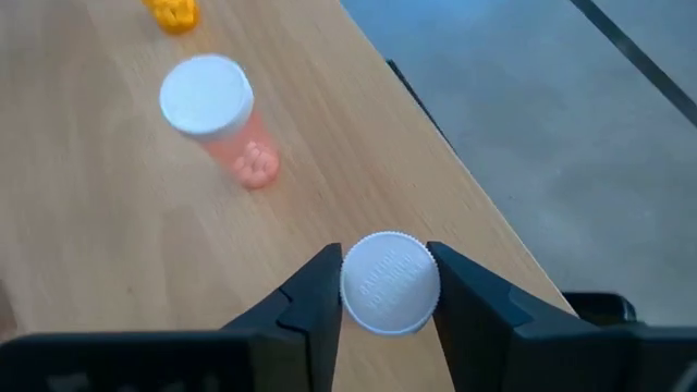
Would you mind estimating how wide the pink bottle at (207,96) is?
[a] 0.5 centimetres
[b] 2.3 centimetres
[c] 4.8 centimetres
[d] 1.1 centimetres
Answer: b
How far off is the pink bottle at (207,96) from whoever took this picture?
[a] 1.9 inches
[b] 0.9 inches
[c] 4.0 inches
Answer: c
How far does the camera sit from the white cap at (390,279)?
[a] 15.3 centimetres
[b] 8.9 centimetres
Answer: b
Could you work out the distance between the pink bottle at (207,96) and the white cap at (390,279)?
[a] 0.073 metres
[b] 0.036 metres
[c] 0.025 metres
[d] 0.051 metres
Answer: a
